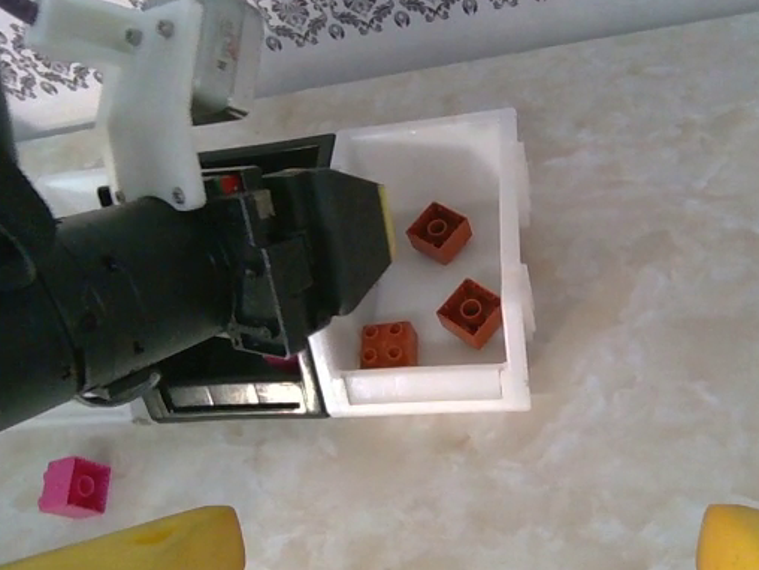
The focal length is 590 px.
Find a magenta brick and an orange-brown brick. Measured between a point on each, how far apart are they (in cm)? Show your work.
Magenta brick: pixel (73, 482), depth: about 36.6 cm
Orange-brown brick: pixel (389, 344), depth: about 36.9 cm
Offset across the image: about 21.7 cm
Depth offset = 36.9 - 36.6 = 0.3 cm
Total distance = sqrt(offset across the image^2 + depth offset^2) = sqrt(21.7^2 + 0.3^2) = 21.7 cm
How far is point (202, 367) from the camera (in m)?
0.37
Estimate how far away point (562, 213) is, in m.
0.42
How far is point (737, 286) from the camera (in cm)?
36.6
